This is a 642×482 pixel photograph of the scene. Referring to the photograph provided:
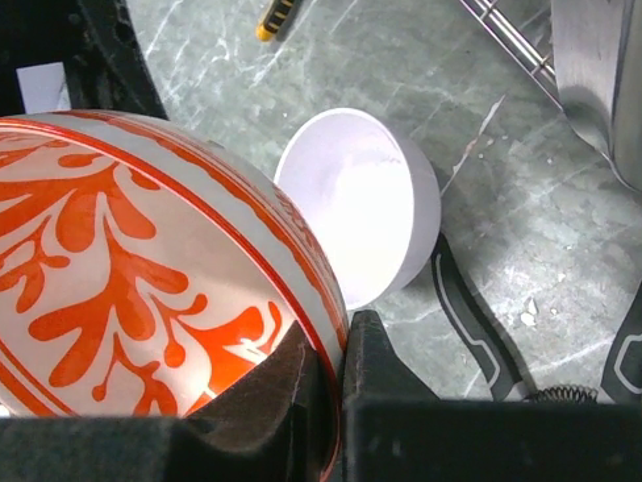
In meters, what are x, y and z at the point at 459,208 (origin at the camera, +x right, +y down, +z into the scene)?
(0.079, -0.018, 0.319)

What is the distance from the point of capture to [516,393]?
0.928 feet

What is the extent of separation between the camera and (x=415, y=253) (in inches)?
11.48

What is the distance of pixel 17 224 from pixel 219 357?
6.8cm

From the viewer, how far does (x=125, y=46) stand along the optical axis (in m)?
0.20

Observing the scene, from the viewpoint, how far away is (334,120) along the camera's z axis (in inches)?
12.72

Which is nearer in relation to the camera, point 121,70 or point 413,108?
point 121,70

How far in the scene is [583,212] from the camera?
0.877 ft

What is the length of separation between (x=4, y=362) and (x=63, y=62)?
104mm

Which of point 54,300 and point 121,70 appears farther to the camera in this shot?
point 121,70

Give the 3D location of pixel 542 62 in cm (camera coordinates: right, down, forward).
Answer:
(11.3, -9.0, 28.2)

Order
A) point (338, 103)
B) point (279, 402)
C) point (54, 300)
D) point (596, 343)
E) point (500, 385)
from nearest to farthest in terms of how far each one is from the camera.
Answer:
point (279, 402)
point (54, 300)
point (596, 343)
point (500, 385)
point (338, 103)

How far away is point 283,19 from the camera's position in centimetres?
42.0

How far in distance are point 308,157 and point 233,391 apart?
271mm

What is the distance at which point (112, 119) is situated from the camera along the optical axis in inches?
4.82

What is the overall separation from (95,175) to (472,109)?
219 millimetres

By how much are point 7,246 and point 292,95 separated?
0.29m

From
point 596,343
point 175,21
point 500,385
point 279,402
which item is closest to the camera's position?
point 279,402

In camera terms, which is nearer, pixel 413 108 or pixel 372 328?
pixel 372 328

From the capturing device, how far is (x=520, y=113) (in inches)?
11.46

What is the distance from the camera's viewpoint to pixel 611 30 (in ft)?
0.28

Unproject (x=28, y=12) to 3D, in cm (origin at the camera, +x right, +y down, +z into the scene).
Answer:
(-9.2, -7.2, 18.9)

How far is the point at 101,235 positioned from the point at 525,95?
0.22 metres
